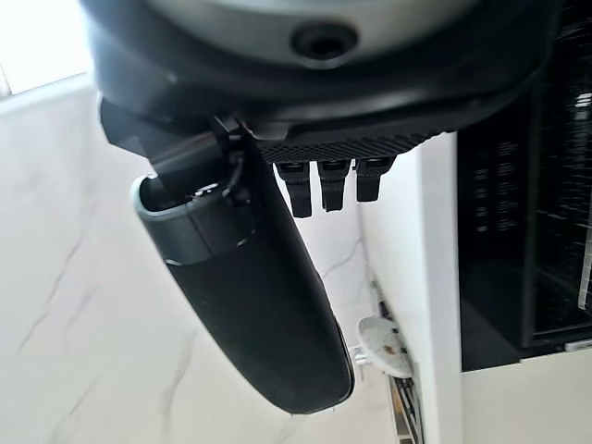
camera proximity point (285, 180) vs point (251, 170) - Point (251, 170)
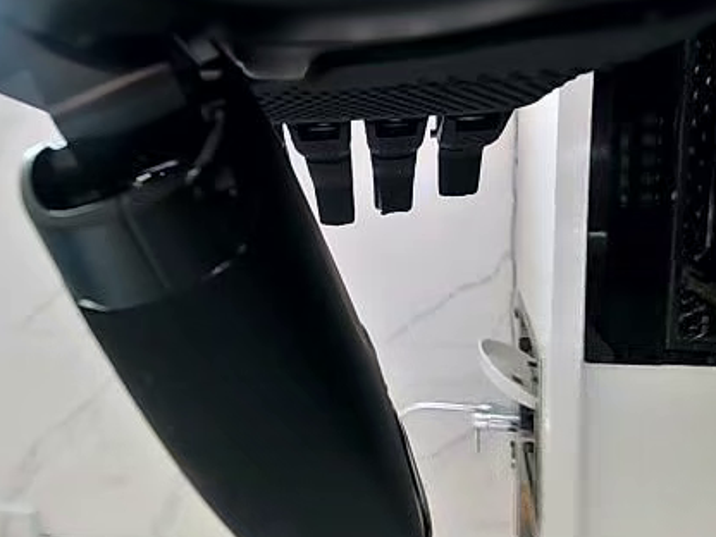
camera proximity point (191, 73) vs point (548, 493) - Point (191, 73)
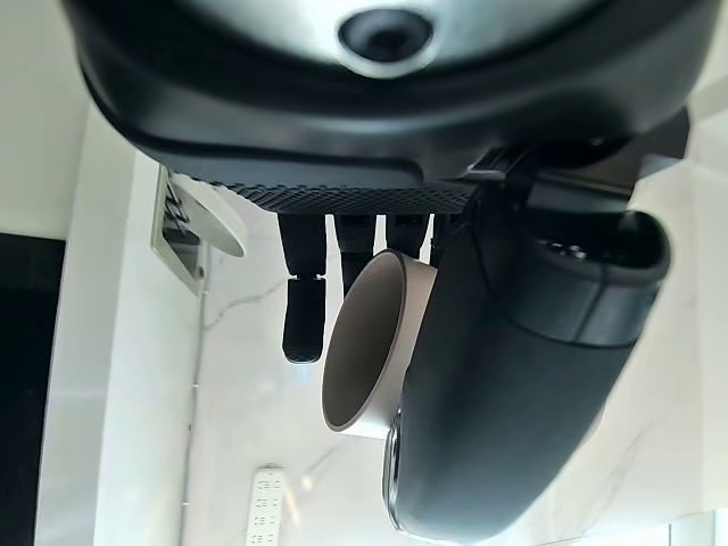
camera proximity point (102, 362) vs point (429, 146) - Point (429, 146)
